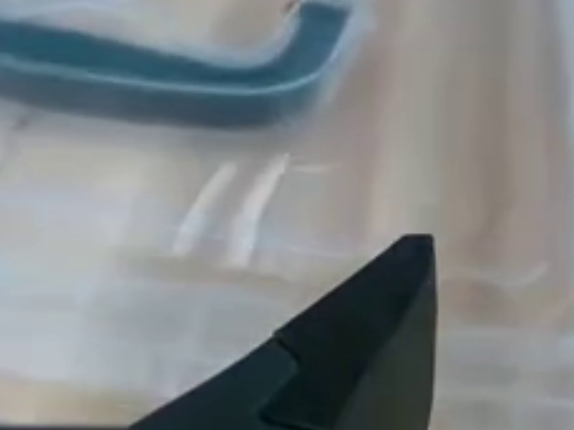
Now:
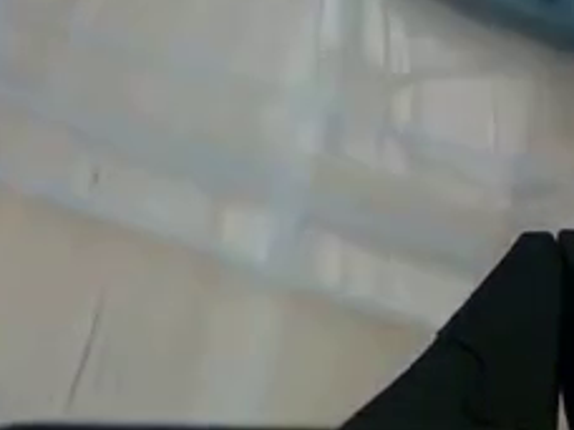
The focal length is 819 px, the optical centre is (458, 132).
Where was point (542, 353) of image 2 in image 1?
on the gripper
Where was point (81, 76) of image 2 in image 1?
out of view
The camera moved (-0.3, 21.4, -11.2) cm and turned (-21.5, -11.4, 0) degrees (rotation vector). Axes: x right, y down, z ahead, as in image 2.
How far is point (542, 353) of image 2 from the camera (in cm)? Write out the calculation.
Same point in image 1: it moves with the camera, so can't triangulate
Estimated depth ≈ 7.0 cm
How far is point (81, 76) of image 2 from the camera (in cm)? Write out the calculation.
Same point in image 1: out of view, so can't triangulate
Estimated depth ≈ 14.7 cm
